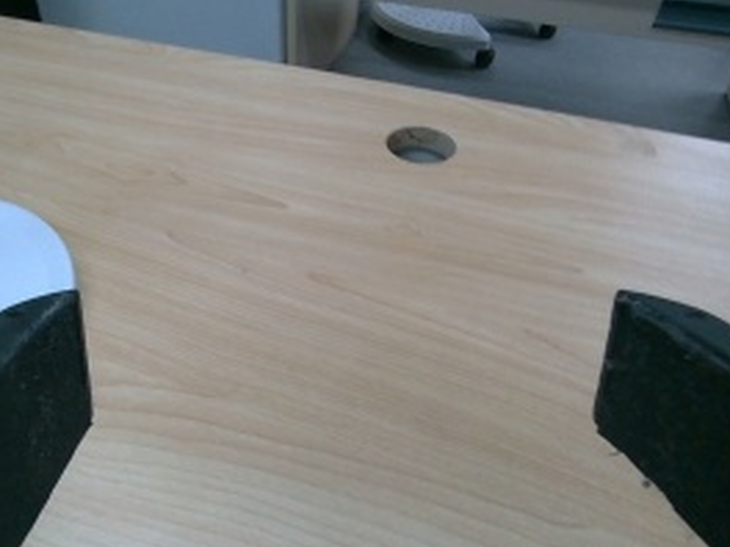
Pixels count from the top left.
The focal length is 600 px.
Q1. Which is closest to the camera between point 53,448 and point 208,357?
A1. Point 53,448.

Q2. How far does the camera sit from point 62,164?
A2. It's about 0.384 metres away.

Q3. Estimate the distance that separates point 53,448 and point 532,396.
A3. ~0.234 metres

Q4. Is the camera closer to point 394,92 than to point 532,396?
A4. no

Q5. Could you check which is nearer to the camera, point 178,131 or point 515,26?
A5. Point 178,131 is nearer.

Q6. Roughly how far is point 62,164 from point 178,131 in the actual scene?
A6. roughly 0.084 metres

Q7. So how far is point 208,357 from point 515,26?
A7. Just about 2.127 metres.

